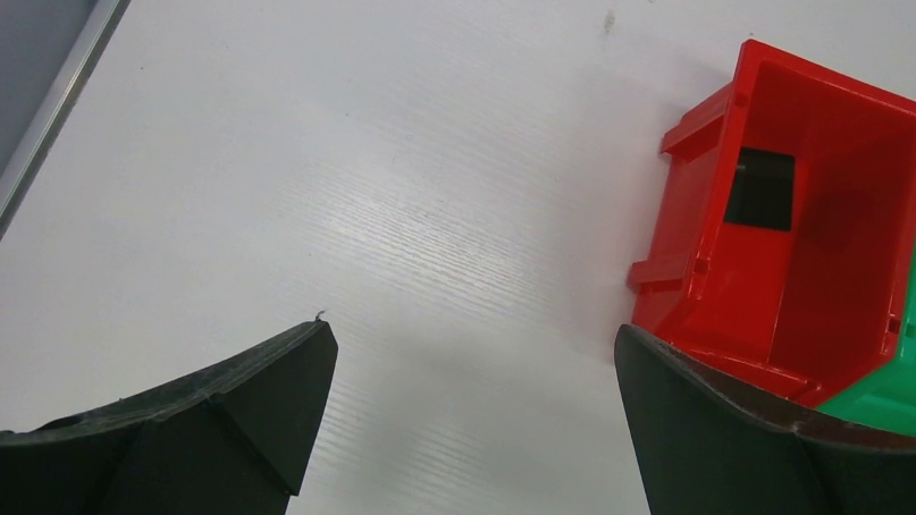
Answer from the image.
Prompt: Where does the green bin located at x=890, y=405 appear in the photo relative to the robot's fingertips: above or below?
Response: Below

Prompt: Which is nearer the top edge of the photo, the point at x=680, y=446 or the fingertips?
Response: The fingertips

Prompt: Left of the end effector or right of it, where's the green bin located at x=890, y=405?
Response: Right

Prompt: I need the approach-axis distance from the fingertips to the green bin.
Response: About 4.3 centimeters

